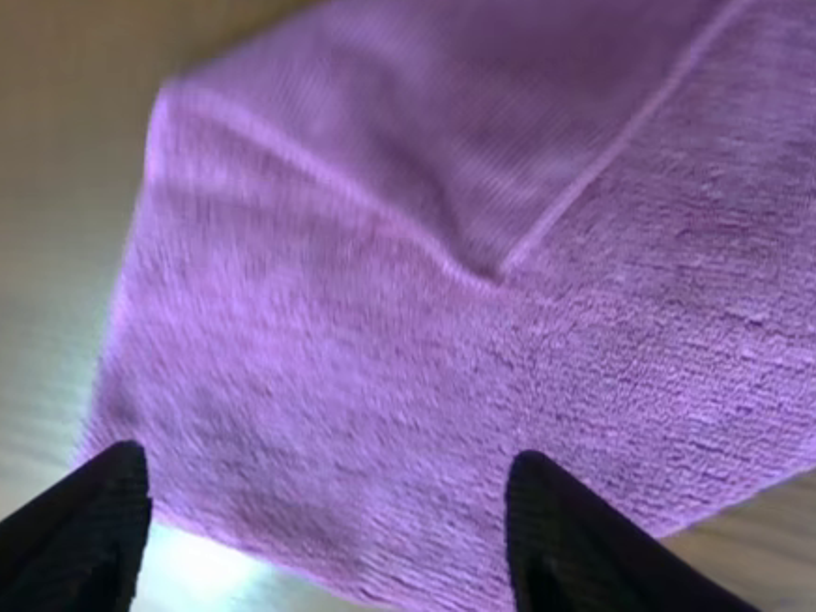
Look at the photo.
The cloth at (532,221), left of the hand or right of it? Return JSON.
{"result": "right"}

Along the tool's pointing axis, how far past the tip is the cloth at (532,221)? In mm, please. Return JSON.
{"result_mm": 120}

